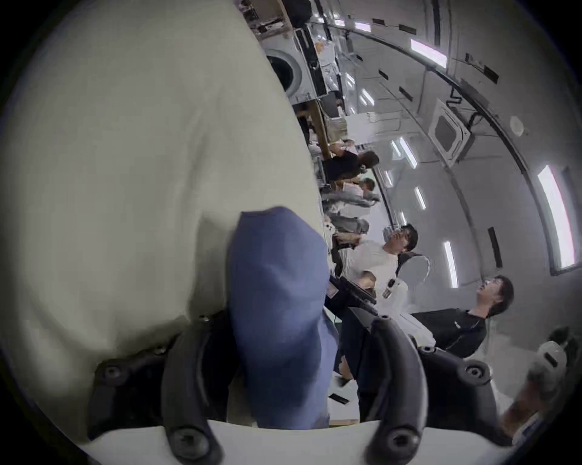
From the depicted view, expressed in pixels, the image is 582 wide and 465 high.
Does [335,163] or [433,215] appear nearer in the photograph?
[335,163]

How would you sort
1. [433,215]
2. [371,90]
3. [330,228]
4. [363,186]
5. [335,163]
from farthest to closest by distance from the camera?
[371,90], [433,215], [363,186], [335,163], [330,228]

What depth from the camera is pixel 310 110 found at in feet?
3.856

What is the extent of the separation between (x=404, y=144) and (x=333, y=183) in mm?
5194

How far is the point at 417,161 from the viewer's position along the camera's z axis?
14.626 feet

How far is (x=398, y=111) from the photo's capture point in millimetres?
4744

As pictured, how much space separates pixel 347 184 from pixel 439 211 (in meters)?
4.055

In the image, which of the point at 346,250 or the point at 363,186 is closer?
the point at 346,250

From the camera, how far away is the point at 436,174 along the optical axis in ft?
12.788

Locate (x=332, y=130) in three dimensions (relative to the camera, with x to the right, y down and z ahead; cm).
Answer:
(37.9, -94.9, 137.8)

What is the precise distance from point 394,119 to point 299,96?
648.4 cm

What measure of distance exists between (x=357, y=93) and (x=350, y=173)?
7.842 metres

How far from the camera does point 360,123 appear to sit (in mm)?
5344

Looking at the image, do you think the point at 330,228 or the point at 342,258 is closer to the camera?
the point at 330,228

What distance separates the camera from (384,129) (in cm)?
536.1

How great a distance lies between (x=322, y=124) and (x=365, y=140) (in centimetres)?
607.9

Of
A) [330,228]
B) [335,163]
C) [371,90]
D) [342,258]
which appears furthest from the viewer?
[371,90]

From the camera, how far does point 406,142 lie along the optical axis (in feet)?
15.106

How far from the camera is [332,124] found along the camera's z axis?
1385 mm

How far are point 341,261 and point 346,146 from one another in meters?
1.161

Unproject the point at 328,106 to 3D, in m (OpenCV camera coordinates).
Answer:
(0.374, -1.260, 1.395)

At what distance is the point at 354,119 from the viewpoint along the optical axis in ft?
17.984

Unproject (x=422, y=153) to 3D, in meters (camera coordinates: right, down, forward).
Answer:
(4.334, -2.652, 4.225)
